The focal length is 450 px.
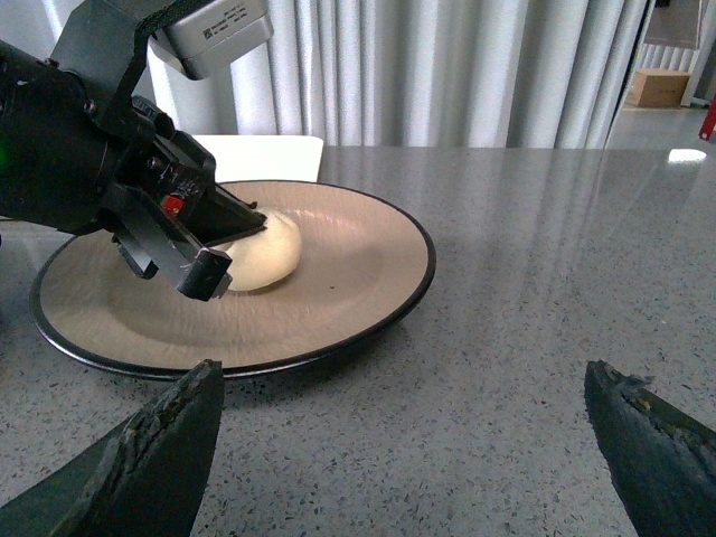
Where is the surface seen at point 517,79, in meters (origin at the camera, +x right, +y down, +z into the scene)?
(0.230, -0.280, 0.639)

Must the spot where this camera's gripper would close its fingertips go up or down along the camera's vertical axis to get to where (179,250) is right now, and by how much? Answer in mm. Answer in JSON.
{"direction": "up", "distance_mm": 32}

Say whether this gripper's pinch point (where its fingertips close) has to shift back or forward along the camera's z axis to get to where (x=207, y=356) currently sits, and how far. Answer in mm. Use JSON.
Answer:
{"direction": "forward", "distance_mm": 92}

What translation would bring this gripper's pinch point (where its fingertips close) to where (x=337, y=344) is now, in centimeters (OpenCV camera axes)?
(-1.7, 0.8, 9.3)

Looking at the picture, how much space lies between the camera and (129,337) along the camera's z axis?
0.679 ft

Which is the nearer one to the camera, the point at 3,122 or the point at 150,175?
the point at 3,122

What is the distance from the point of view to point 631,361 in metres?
0.255

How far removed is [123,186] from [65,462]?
124mm

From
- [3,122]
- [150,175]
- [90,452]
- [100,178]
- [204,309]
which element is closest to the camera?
[90,452]

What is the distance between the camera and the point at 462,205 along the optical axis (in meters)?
0.467

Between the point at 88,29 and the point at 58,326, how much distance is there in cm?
12.7

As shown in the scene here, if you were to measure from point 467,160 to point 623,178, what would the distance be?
0.198 m

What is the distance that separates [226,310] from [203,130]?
49.8 cm

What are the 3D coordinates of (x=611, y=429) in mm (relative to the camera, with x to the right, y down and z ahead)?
(51, 32, 90)

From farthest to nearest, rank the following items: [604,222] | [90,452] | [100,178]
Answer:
1. [604,222]
2. [100,178]
3. [90,452]

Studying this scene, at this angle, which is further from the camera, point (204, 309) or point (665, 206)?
point (665, 206)

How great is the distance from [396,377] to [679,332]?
188 mm

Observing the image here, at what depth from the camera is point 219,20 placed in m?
0.173

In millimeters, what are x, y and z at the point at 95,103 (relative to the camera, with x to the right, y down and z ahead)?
(-101, -65, 169)

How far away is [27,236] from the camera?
38.8 cm

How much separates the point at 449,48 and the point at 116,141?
0.545 m

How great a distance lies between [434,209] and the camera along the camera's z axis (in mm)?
453

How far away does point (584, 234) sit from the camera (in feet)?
1.335

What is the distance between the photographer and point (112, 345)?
0.645 ft

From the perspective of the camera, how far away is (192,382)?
87 millimetres

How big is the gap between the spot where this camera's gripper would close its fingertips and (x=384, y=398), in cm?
13.3

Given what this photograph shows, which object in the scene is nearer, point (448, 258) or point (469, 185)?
point (448, 258)
